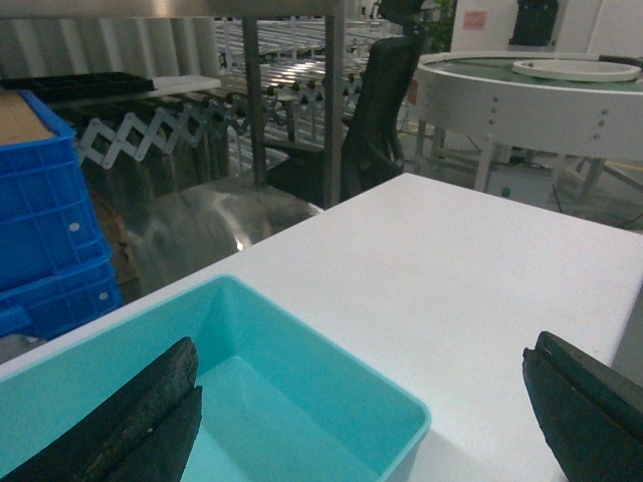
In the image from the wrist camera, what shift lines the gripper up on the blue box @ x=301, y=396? Shift 3.4 centimeters left and 23.1 centimeters down.
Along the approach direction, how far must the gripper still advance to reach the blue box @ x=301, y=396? About 17.6 centimeters along the axis.
